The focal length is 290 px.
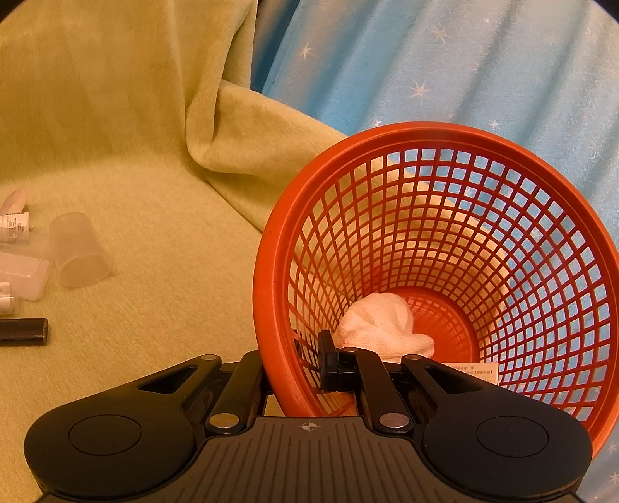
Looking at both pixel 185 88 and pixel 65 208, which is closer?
pixel 65 208

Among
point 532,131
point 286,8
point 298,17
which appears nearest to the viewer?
point 532,131

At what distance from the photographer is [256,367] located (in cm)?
7.7

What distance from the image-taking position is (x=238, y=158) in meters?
0.336

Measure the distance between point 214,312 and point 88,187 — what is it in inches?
10.50

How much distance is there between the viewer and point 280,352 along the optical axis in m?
0.078

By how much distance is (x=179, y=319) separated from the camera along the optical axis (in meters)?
0.253

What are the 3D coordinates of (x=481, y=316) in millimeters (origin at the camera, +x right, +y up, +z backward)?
(140, -55, -202)

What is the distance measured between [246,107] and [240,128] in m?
0.030

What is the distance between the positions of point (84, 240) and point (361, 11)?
0.537 metres

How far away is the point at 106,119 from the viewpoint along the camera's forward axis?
0.282 metres

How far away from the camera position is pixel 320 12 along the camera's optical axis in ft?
1.218

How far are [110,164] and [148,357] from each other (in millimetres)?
294

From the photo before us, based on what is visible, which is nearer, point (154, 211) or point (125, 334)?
point (125, 334)

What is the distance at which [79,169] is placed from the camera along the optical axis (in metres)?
0.286

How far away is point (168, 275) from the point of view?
29.0 cm

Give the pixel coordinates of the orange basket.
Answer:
(503, 232)

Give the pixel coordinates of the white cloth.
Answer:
(383,325)

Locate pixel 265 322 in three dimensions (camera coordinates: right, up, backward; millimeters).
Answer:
(-14, -22, -84)
